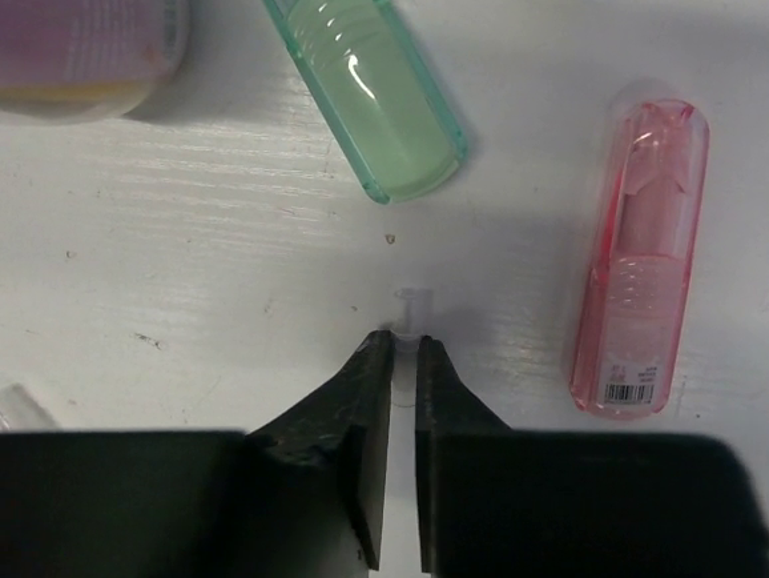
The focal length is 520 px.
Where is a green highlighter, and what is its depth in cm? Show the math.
Pixel: (386, 111)
Edges: (312, 93), (410, 38)
Size in pixels = √((410 - 312)² + (93 - 38)²) = 112 px
True size ≈ 2.5 cm
Distance from the camera = focal length · true size / size in pixels = 520 · 2.5 / 112 = 11.6 cm
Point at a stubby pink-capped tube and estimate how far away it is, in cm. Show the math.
Pixel: (640, 272)
Edges: (614, 418), (670, 100)
Size in pixels = √((670 - 614)² + (418 - 100)²) = 323 px
True size ≈ 8.4 cm
Distance from the camera = focal length · true size / size in pixels = 520 · 8.4 / 323 = 13.5 cm
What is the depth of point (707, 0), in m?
0.121
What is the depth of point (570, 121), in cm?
13.0
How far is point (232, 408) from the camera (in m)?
0.158
